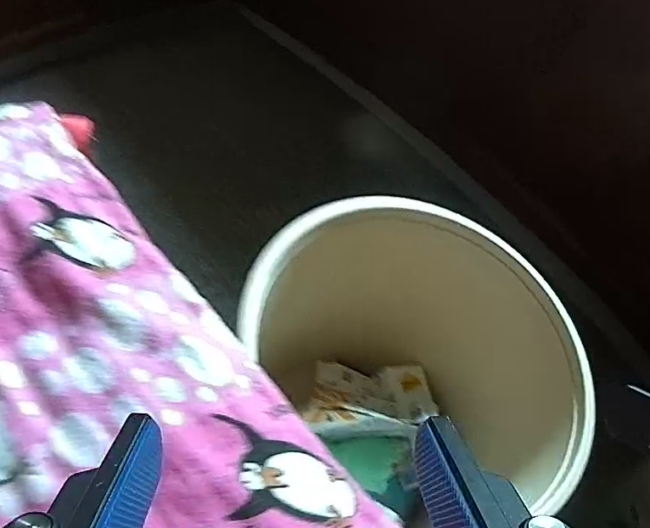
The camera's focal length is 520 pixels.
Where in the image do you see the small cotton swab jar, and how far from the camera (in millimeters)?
not in view
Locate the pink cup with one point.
not found
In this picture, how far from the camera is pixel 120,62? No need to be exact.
1186 millimeters
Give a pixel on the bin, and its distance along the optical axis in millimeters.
423,274, 458 millimeters
